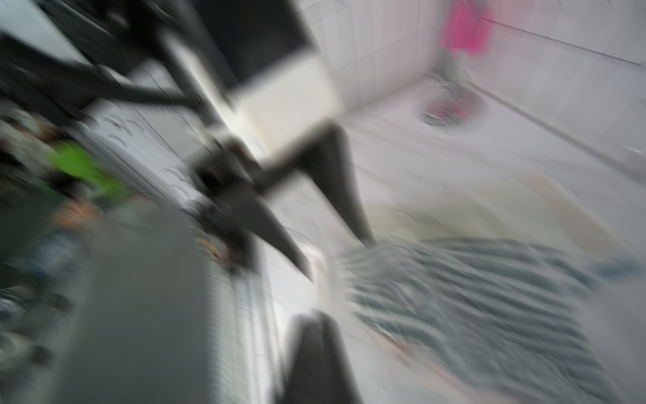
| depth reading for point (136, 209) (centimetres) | 71 |
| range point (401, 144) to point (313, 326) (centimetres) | 61 |
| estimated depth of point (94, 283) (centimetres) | 57 |
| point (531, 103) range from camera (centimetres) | 56 |
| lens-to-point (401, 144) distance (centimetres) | 62 |
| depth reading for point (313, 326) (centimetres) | 8 |
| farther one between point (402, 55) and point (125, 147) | point (402, 55) |
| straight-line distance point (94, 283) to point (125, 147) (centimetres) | 44 |
